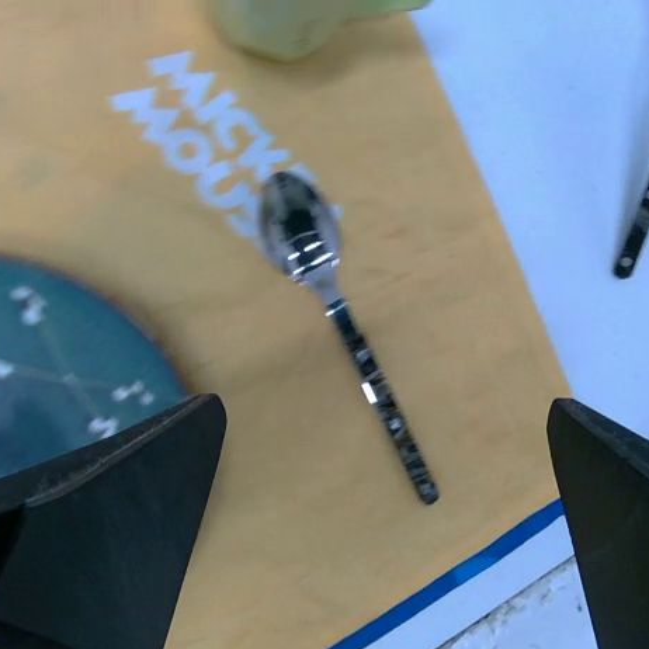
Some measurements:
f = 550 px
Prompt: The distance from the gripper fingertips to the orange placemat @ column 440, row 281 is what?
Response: I'd put it at 19.9 cm.

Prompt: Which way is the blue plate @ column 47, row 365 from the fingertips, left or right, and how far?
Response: Looks like 17.4 cm to the left.

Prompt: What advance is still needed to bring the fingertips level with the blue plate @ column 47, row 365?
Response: 8.2 cm along the approach axis.

